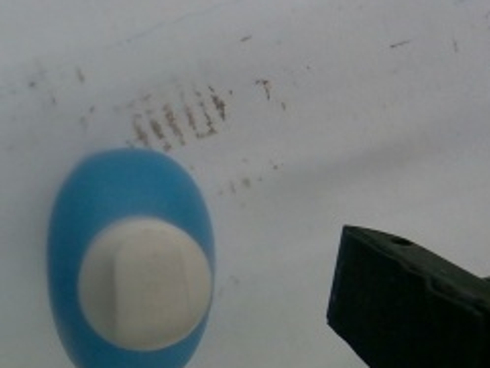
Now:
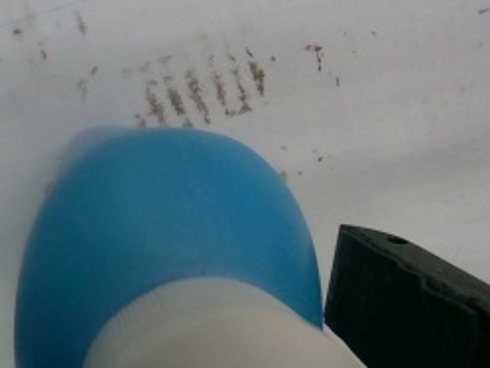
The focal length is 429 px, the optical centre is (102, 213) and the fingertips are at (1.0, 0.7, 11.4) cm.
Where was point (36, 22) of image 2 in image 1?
[46, 76]
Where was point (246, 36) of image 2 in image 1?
[208, 76]
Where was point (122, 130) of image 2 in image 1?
[108, 152]
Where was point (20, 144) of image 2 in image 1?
[38, 168]
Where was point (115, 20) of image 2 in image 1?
[106, 71]
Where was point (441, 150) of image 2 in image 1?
[374, 155]
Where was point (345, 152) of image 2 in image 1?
[295, 161]
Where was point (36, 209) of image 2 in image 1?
[48, 218]
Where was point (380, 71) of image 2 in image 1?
[317, 96]
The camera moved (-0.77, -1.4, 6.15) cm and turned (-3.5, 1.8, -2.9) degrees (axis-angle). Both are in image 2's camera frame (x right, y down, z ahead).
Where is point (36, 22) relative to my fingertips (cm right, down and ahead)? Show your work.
Same point in image 1: (46, 76)
Lens distortion: small
Corrected for the turn = (46, 76) rotated by (3.5, -1.8, 2.9) degrees = (39, 43)
Parallax in y = 43 - 22 = 21 px
Pixels from centre = 43 - 213 = -170 px
Depth = (focal length * move down - pixels from centre * move ahead) / parallax = (429 * (-1.4) - (-170) * 6.15) / 21 = (-600.6 - (-1045.5)) / 21 = 444.9 / 21 = 21.2 cm
Right of the camera = (x - centre x) * depth / focal length = (36 - 102) * 21.2 / 429 = -3.3 cm
Down from the camera = (y - centre y) * depth / focal length = (22 - 213) * 21.2 / 429 = -9.4 cm
Offset = (right, down, depth) - fingertips = (-3.3, -9.4, 21.2) - (1.0, 0.7, 11.4) = (-4.3, -10.1, 9.8) cm
Between the fingers? no
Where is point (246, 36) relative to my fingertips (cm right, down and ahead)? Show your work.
Same point in image 1: (208, 76)
Lens distortion: small
Corrected for the turn = (208, 76) rotated by (3.5, -1.8, 2.9) degrees = (203, 53)
Parallax in x = 203 - 246 = -43 px
Pixels from centre = 203 - 102 = 101 px
Depth = (focal length * move right - pixels from centre * move ahead) / parallax = (429 * (-0.77) - 101 * 6.15) / (-43) = (-330.33 - 621.15) / (-43) = -951.48 / (-43) = 22.1 cm
Right of the camera = (x - centre x) * depth / focal length = (246 - 102) * 22.1 / 429 = 7.4 cm
Down from the camera = (y - centre y) * depth / focal length = (36 - 213) * 22.1 / 429 = -9.1 cm
Offset = (right, down, depth) - fingertips = (7.4, -9.1, 22.1) - (1.0, 0.7, 11.4) = (6.4, -9.8, 10.7) cm
Between the fingers? no
